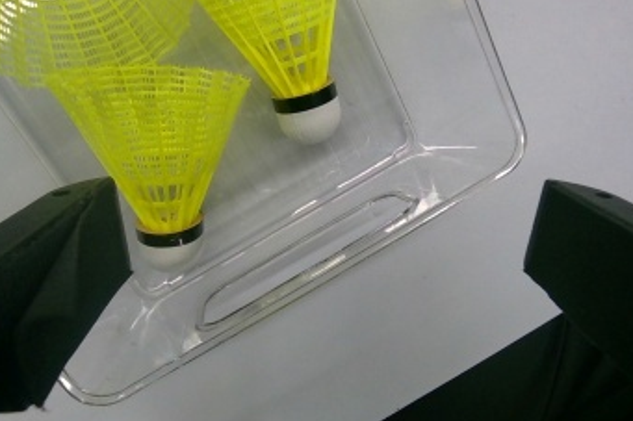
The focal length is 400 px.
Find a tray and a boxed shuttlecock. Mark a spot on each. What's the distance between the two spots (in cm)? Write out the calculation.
Tray: pixel (309, 204), depth ≈ 19.3 cm
Boxed shuttlecock: pixel (296, 119), depth ≈ 15.6 cm
Difference across the image ≈ 3.3 cm
Depth difference = 19.3 − 15.6 = 3.7 cm
Distance = √(difference across the image² + depth difference²) = √(3.3² + 3.7²) = 5.0 cm
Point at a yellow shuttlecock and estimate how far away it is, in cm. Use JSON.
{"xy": [277, 26], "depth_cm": 14.1}
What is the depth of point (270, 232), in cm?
19.2
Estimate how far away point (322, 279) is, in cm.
20.2
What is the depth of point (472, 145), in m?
0.203
